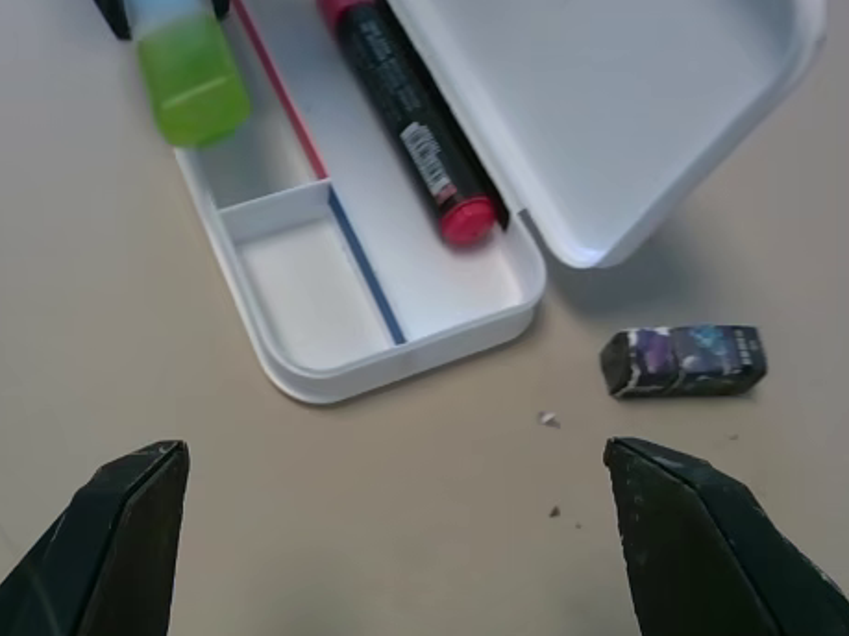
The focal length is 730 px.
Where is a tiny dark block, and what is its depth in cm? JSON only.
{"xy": [681, 361], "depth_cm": 20.7}
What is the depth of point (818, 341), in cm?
22.3
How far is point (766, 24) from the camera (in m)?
0.156
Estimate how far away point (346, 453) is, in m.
0.204
